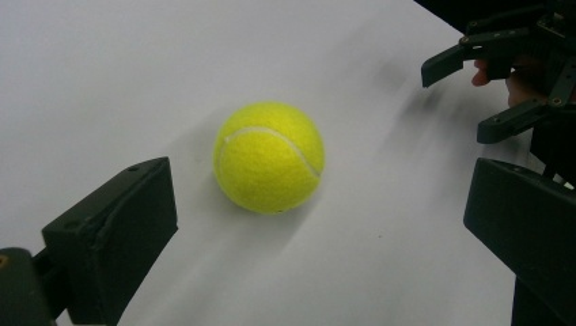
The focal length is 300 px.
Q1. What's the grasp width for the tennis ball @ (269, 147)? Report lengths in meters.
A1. My estimate is 0.060 m.

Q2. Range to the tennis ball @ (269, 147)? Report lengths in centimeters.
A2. That's 14.7 cm.

